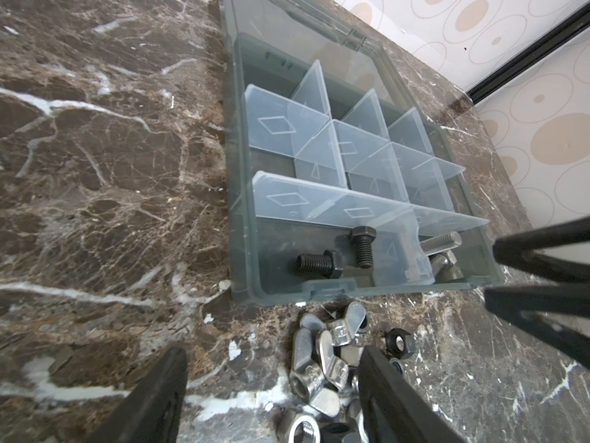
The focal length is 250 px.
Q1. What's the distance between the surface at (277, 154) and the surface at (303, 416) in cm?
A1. 19.3 centimetres

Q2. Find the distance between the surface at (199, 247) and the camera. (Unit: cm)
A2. 16.8 centimetres

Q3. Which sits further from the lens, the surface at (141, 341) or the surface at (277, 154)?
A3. the surface at (277, 154)

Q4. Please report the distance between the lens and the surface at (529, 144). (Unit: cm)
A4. 65.4 centimetres

